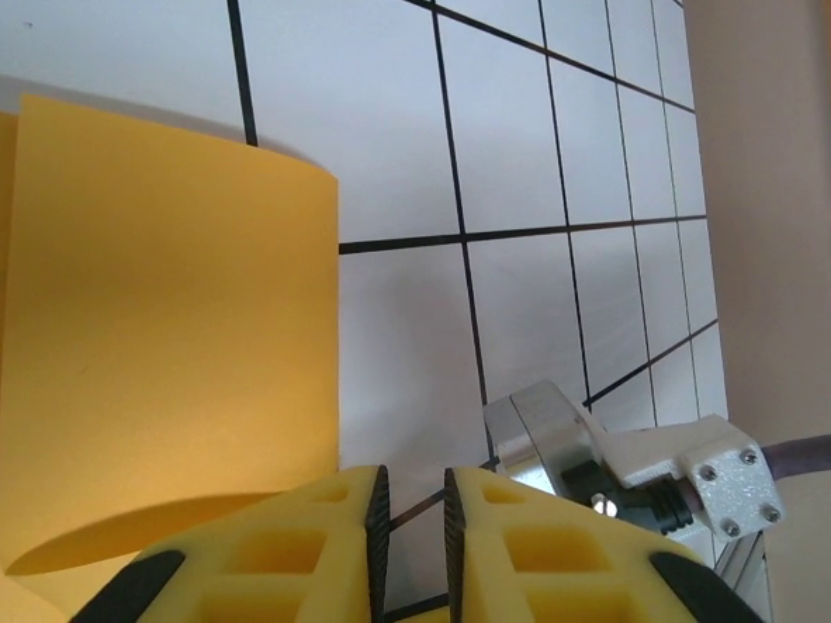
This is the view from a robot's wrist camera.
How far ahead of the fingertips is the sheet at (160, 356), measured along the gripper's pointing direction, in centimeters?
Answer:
5.1 centimeters
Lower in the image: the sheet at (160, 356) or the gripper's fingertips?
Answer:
the gripper's fingertips
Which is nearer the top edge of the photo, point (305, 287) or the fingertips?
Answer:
point (305, 287)
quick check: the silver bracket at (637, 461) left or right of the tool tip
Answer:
right
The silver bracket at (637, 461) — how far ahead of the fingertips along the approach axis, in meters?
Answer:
0.027 meters
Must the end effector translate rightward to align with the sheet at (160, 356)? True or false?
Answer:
false
